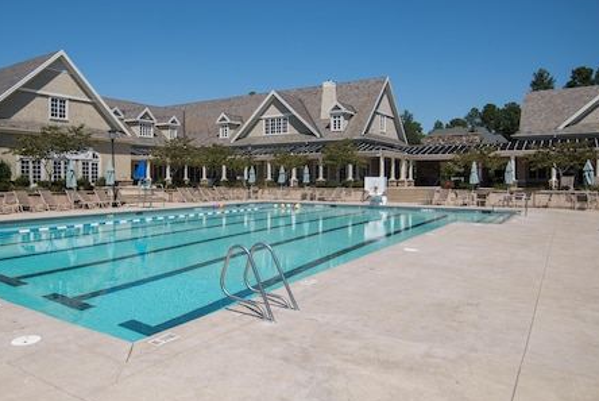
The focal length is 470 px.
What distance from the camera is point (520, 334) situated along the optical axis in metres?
5.58

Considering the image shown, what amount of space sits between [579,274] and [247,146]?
3386 cm

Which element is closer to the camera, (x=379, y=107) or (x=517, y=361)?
(x=517, y=361)

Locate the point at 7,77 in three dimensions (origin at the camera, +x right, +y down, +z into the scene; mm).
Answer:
(-18398, -7742, 27869)

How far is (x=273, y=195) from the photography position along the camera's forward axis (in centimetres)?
3486

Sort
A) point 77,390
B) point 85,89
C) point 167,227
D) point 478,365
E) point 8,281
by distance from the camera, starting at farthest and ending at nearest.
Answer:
point 85,89 > point 167,227 > point 8,281 > point 478,365 > point 77,390

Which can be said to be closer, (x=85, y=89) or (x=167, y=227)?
(x=167, y=227)

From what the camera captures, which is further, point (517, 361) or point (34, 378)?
point (517, 361)

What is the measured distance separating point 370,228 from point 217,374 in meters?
14.2

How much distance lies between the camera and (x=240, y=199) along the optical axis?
3341 centimetres

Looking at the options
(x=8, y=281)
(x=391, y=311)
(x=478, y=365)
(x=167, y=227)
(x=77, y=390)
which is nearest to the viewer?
(x=77, y=390)

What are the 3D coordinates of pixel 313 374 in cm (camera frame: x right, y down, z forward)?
(11, 151, 419)

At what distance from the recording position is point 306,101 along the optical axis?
43.1 m

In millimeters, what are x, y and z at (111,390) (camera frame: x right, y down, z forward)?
(-1515, 1529, 3700)

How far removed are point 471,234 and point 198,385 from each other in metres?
12.4

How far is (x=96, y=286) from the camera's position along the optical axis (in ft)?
27.4

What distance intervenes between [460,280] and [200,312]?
14.3 ft

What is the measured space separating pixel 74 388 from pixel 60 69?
3071 centimetres

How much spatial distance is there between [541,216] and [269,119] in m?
25.2

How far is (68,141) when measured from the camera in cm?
2374

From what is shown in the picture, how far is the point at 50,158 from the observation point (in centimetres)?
2448

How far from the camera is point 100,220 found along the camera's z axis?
1843 cm

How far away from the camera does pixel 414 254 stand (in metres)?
10.8
